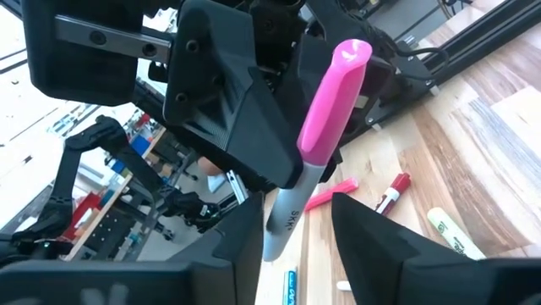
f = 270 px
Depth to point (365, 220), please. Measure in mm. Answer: Approx. 79 mm.
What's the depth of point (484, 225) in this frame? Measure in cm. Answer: Approx. 27.3 cm.
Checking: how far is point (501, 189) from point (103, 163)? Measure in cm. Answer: Approx. 379.9 cm.
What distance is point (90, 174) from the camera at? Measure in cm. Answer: Approx. 315.2 cm.
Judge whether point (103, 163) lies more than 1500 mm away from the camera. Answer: Yes.
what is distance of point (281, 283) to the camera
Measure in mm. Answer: Approx. 438 mm.
